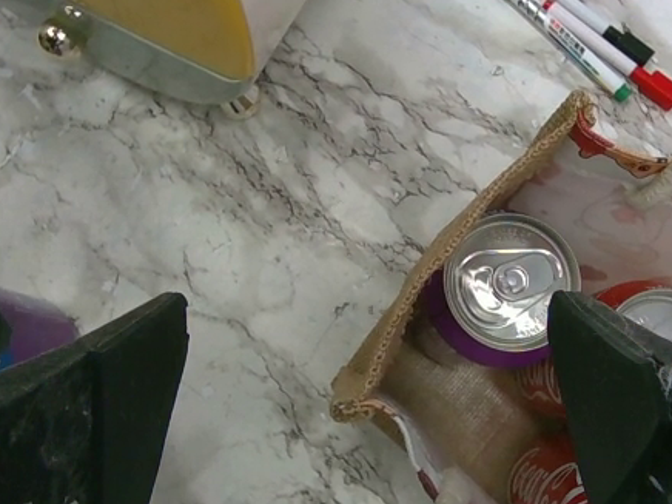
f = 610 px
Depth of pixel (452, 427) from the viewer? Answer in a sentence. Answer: The distance between the lens and pixel (452, 427) is 32 centimeters.
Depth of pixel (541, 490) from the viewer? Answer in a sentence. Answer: The distance between the lens and pixel (541, 490) is 26 centimeters.
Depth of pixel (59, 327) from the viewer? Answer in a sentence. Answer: The distance between the lens and pixel (59, 327) is 33 centimeters.
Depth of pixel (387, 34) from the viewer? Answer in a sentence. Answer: The distance between the lens and pixel (387, 34) is 38 centimeters.
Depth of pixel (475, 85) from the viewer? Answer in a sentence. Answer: The distance between the lens and pixel (475, 85) is 37 centimeters.
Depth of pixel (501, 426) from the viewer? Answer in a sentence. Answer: The distance between the lens and pixel (501, 426) is 32 centimeters.
